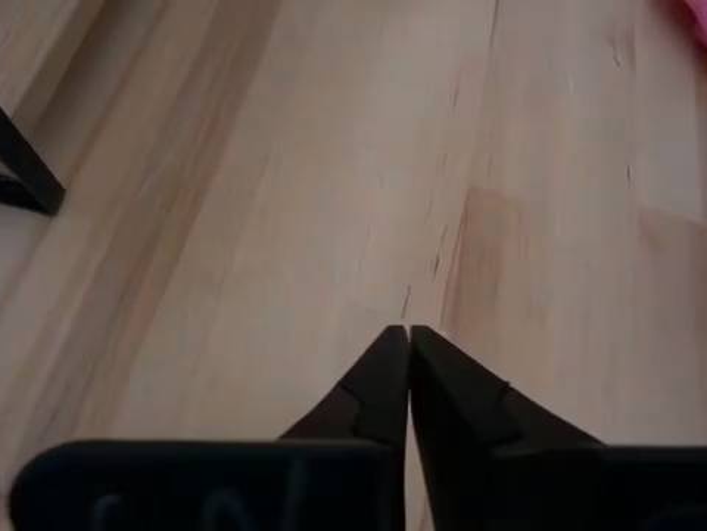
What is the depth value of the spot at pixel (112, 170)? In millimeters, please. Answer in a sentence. The camera is separated from the spot at pixel (112, 170) by 195 mm.
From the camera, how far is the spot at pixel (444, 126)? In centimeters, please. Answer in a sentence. The spot at pixel (444, 126) lies at roughly 24 cm from the camera.
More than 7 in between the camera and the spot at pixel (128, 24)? yes
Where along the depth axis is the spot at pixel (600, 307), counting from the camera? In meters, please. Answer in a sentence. The spot at pixel (600, 307) appears at a camera distance of 0.22 m.
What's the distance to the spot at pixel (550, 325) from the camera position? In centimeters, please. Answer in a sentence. Along the camera's viewing axis, the spot at pixel (550, 325) is 21 cm out.
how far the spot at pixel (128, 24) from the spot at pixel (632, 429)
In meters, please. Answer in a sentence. Between the spot at pixel (128, 24) and the spot at pixel (632, 429), the distance is 0.29 m.
